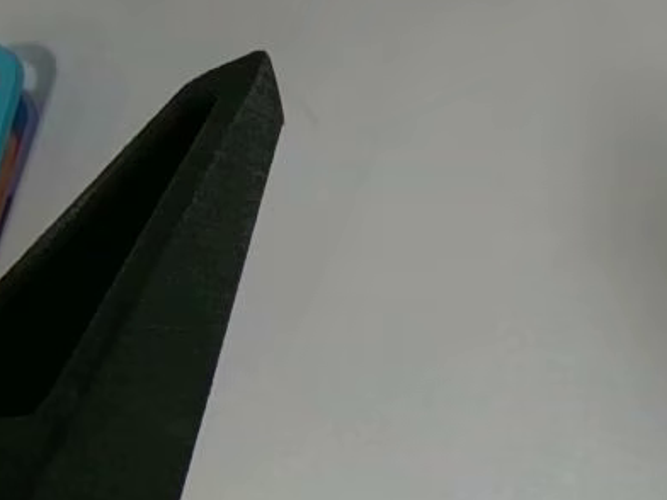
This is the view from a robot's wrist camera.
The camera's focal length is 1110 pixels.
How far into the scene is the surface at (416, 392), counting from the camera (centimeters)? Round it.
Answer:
27 centimeters.
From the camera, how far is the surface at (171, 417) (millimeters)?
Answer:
Roughly 105 millimeters.
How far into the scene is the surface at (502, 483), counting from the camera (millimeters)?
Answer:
Roughly 256 millimeters from the viewpoint.
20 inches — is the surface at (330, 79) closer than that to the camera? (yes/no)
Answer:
Yes
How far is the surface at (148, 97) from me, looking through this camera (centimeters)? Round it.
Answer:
The surface at (148, 97) sits about 30 centimeters away.
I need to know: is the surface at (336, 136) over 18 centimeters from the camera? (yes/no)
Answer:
Yes
